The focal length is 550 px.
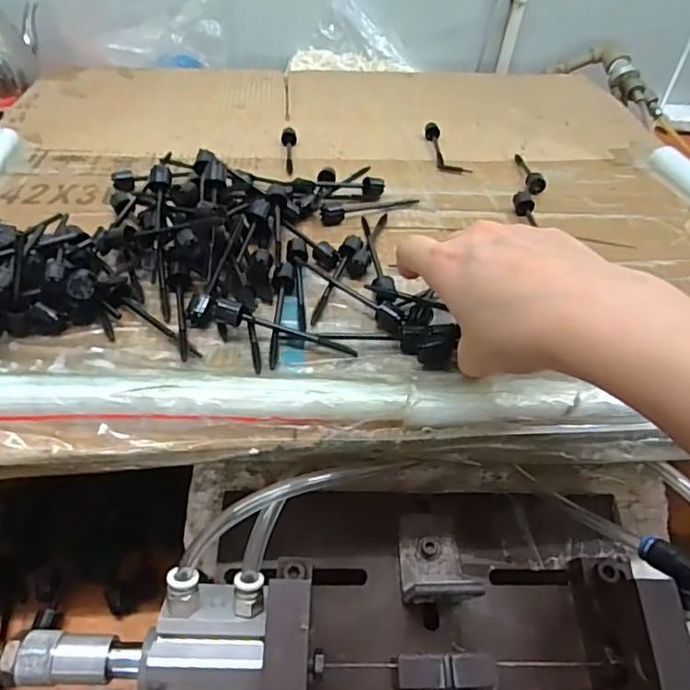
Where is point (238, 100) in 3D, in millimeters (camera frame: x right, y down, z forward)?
(-123, -283, 637)

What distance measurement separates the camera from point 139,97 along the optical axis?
637 mm

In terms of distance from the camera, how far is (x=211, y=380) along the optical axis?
28.5cm

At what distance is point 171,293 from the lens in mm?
348

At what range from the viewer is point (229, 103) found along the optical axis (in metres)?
0.63

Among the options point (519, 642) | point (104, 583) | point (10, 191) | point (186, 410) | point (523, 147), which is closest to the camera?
point (186, 410)

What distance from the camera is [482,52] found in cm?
91.9

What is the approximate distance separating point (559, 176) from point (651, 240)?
119 millimetres

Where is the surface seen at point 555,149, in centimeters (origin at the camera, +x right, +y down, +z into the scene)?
(21.9, -20.4, 57.3)

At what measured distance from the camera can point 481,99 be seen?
675mm

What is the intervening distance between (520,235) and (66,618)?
34.3 cm

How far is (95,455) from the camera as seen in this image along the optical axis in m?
0.27

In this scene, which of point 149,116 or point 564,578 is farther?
point 149,116

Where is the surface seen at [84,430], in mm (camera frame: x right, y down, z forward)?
(-130, 42, 273)

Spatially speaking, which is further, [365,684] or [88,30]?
[88,30]

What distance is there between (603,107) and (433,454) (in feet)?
1.91

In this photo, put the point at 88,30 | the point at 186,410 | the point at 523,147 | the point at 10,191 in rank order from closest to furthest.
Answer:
the point at 186,410 < the point at 10,191 < the point at 523,147 < the point at 88,30

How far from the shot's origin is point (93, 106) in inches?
24.27

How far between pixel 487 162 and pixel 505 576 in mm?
383

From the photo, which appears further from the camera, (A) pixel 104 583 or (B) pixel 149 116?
(B) pixel 149 116

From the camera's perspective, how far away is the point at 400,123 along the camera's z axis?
0.61m

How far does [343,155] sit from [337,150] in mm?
15

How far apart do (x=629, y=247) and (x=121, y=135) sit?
478 mm
